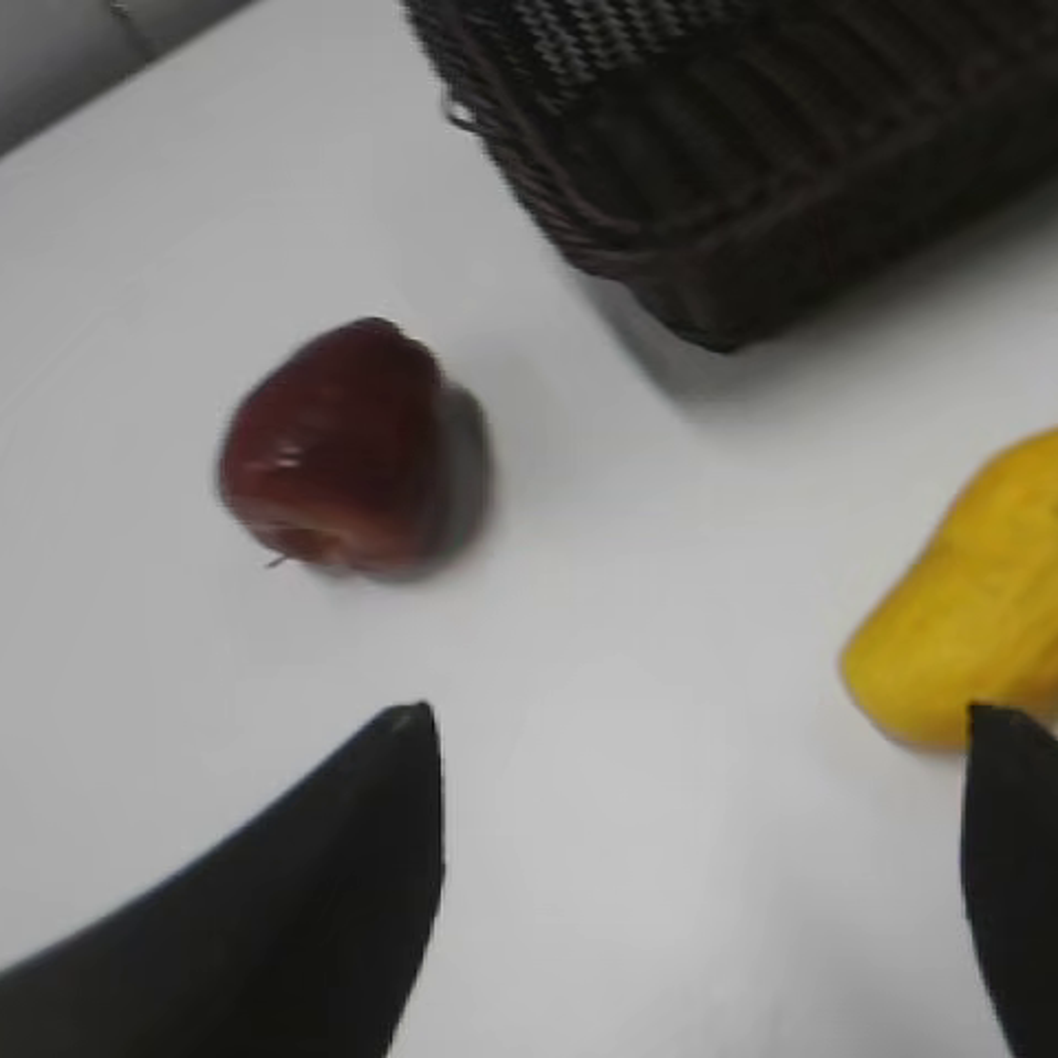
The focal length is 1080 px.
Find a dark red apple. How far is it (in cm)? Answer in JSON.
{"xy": [347, 448], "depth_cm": 32.3}
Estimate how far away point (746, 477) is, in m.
0.338
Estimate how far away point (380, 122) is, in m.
0.424
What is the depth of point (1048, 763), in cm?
10.3
